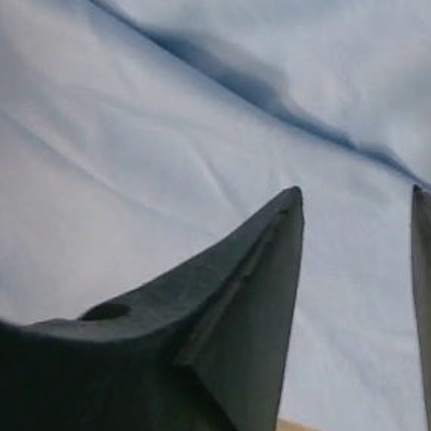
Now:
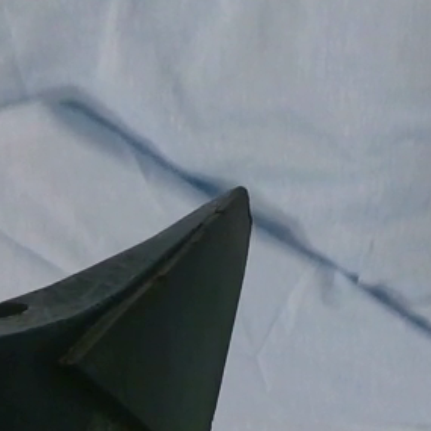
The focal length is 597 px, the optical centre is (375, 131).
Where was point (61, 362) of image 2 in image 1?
on the gripper
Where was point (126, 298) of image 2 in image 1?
on the gripper
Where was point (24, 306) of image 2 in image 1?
on the gripper
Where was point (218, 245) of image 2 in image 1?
on the gripper
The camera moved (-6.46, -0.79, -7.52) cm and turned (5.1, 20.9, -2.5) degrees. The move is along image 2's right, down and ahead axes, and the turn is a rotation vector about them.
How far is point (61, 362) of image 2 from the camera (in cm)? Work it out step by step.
In image 1: it moves with the camera, so can't triangulate
Estimated depth ≈ 6.2 cm
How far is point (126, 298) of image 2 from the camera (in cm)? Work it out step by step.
In image 1: it moves with the camera, so can't triangulate
Estimated depth ≈ 8.2 cm
